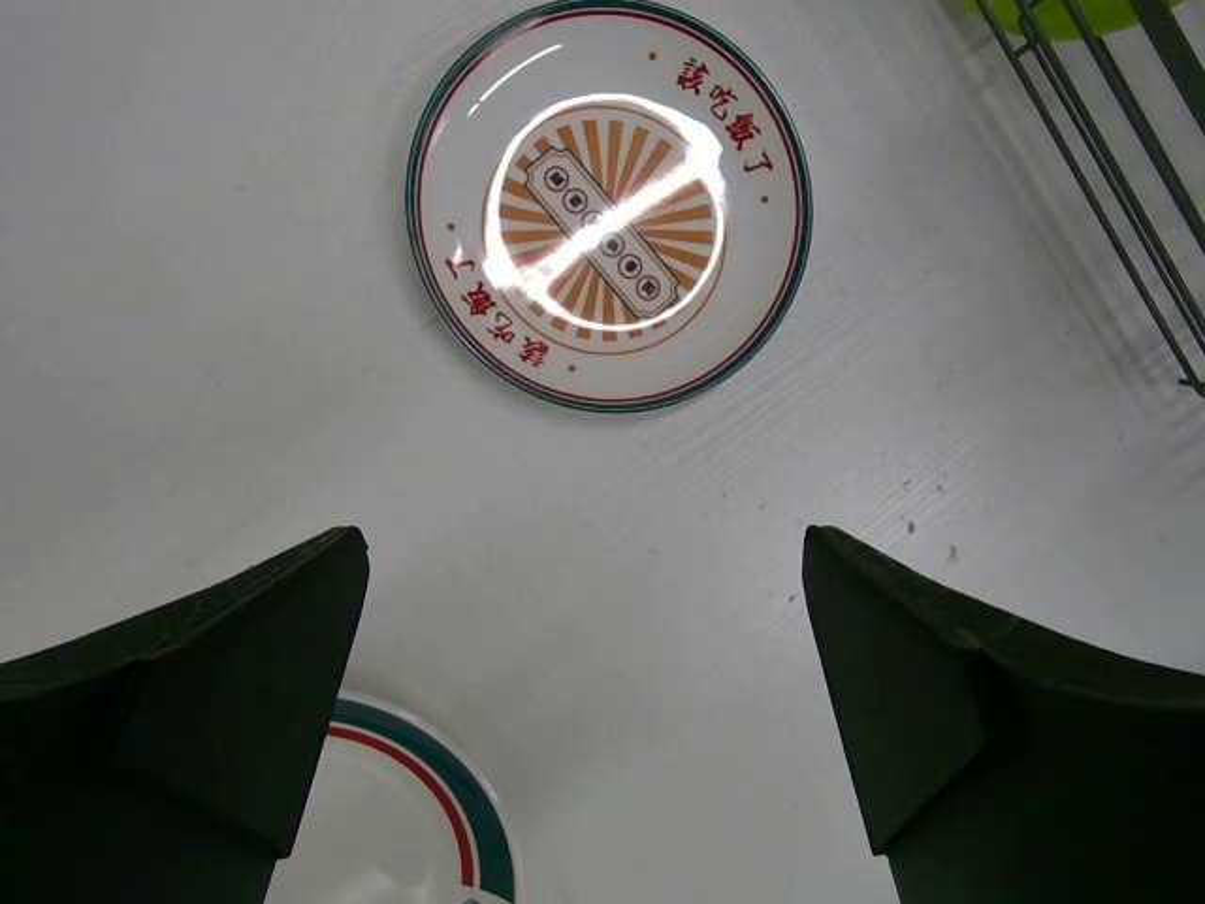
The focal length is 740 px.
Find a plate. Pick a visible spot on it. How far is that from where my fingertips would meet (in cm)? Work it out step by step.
Where the fingertips would meet: at (579, 543), depth ≈ 14.9 cm
Plate: at (609, 196), depth ≈ 33.3 cm
Ahead = object depth - fingertip depth = 33.3 - 14.9 = 18.4 cm
Right of the fingertips ≈ 0.6 cm
Down from the fingertips ≈ -13.7 cm
Straight-line distance = √(ahead² + right² + down²) = √(18.4² + 0.6² + (-13.7)²) = 22.9 cm
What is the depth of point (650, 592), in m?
0.352
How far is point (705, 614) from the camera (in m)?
0.357
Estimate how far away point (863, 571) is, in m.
0.116
